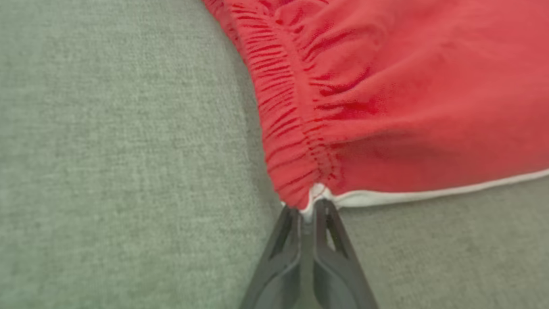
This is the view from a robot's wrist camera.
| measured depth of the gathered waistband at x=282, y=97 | 12.6 centimeters |
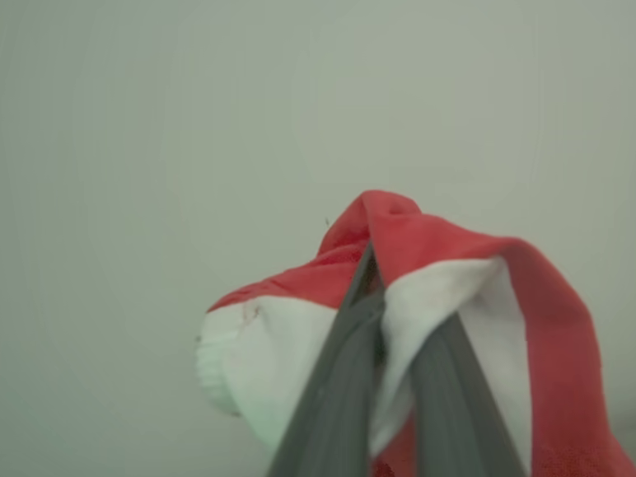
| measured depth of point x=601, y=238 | 49.7 centimeters |
